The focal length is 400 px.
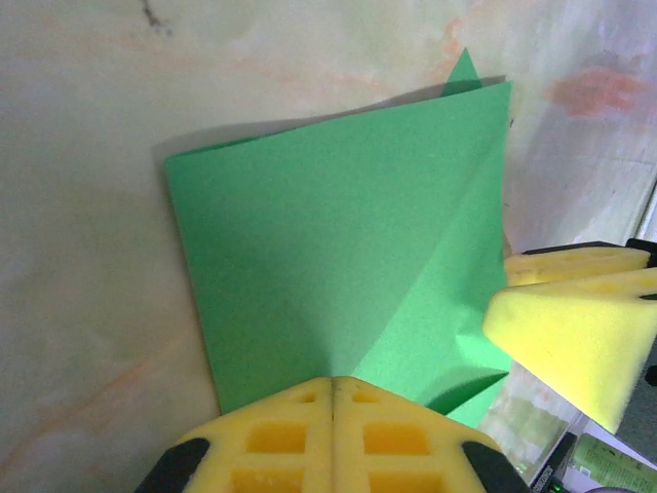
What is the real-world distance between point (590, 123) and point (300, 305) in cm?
17.2

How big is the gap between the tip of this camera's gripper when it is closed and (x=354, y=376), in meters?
0.006

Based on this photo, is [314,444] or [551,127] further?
[551,127]

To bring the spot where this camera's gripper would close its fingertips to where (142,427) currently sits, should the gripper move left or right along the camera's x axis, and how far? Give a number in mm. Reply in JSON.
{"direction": "left", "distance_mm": 30}

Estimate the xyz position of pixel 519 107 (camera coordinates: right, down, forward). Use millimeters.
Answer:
(59, -42, 123)

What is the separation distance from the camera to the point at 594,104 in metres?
0.174

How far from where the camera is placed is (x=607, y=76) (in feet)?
0.573

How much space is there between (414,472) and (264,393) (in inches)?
1.29

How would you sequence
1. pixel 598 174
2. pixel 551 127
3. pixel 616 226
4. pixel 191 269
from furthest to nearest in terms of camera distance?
pixel 616 226, pixel 598 174, pixel 551 127, pixel 191 269

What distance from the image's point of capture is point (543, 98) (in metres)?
0.134

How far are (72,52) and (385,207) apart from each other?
60mm

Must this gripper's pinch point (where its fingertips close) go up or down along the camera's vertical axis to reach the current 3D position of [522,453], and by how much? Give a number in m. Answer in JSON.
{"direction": "down", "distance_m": 0.126}

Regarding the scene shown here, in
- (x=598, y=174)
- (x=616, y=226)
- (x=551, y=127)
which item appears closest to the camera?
(x=551, y=127)

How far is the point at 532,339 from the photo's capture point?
0.111 m

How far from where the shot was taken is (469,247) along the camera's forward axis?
0.117m

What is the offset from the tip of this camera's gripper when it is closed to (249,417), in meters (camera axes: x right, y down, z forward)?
(-0.015, 0.000, -0.025)

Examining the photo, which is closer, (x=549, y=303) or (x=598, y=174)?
(x=549, y=303)

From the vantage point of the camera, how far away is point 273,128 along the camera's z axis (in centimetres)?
6.3

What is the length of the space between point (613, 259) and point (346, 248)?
0.354 feet

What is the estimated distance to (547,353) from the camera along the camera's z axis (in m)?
0.108

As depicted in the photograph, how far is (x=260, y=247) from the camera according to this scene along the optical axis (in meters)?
0.067

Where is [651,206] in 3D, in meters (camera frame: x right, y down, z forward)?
(0.297, -0.036, 0.367)

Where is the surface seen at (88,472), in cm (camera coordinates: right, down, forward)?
(-3.5, 3.3, 5.8)

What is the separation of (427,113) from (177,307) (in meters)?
0.065

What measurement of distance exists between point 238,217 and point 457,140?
0.201 feet

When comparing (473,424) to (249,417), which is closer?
(249,417)

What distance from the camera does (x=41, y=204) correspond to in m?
0.045
